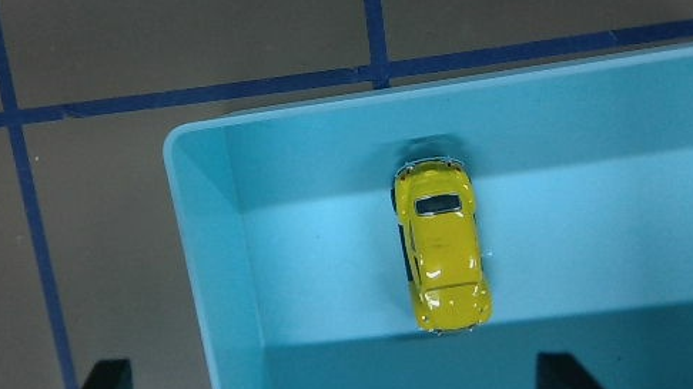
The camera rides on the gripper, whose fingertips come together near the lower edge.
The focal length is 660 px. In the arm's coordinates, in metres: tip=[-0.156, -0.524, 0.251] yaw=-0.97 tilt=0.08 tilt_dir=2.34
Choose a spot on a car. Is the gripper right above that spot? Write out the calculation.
Car: pixel (431, 188)
Spot straight below the gripper: (333, 171)
Offset right in the picture ≈ 0.057 m
Offset up in the picture ≈ -0.004 m
Picture right, in the arm's axes = (cos(yaw), sin(yaw)) = (cos(-0.97), sin(-0.97)) = (0.565, -0.825)
Picture up, in the arm's axes = (-sin(yaw), cos(yaw)) = (0.825, 0.565)
Move = offset right × picture right + offset up × picture up = 0.057 × (0.565, -0.825) + (-0.004) × (0.825, 0.565) = (0.029, -0.049) m
Target = tip + move = (-0.156, -0.524) + (0.029, -0.049) = (-0.127, -0.573) m
Length of the move = √(0.029² + (-0.049)²) = 0.057 m
Lined up (within 0.02 m)? 0.057 ≥ 0.02, so no
